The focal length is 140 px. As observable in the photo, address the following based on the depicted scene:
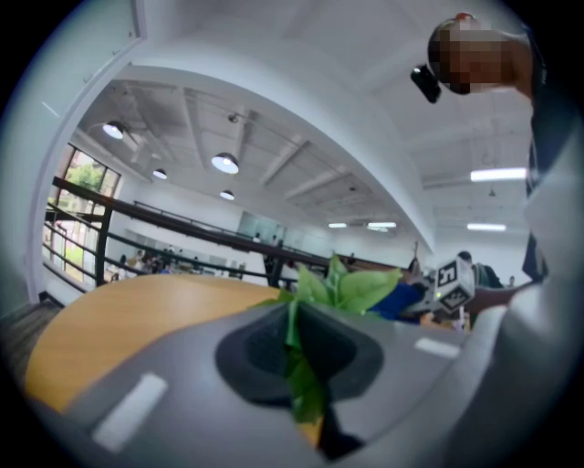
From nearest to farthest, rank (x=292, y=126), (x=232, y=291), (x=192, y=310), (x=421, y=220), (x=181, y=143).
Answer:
(x=192, y=310) < (x=232, y=291) < (x=292, y=126) < (x=421, y=220) < (x=181, y=143)

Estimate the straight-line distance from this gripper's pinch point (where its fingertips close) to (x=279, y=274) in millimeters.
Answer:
986

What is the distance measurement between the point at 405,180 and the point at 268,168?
175.49 inches

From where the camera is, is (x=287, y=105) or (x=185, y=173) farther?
(x=185, y=173)

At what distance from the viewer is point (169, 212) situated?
4.660 m

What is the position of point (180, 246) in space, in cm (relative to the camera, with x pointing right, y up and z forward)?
(-507.1, -55.3, 515.0)

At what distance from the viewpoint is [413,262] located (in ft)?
6.323

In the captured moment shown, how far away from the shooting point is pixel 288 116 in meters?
1.023

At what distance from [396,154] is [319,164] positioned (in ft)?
7.618

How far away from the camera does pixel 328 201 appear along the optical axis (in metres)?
5.865

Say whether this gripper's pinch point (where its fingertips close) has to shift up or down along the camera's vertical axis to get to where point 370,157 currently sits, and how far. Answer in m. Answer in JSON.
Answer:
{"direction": "up", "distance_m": 1.032}

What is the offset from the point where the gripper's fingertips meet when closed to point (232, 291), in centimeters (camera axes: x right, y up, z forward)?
(-31.7, -23.6, 52.4)

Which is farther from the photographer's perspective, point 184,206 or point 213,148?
point 184,206

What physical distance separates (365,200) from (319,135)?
4.328m

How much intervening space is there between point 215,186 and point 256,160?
7.978ft

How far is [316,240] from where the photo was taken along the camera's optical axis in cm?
762.9

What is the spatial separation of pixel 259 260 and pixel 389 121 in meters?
5.103

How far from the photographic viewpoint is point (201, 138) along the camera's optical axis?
341.1cm

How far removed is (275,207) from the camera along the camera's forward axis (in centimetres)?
688.4

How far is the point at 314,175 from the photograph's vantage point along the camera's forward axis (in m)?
4.535

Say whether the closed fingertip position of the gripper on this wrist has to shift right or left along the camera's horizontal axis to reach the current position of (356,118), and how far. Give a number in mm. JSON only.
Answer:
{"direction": "right", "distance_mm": 817}

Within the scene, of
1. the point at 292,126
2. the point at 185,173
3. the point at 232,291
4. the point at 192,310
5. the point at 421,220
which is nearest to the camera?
the point at 192,310

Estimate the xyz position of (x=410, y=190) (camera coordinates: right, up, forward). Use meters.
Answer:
(2.316, 0.862, 2.177)

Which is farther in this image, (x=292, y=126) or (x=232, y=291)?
(x=292, y=126)

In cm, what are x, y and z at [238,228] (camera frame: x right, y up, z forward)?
(-255.9, 28.1, 618.5)

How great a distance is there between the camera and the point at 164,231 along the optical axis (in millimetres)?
4743

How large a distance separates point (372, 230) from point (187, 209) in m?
8.542
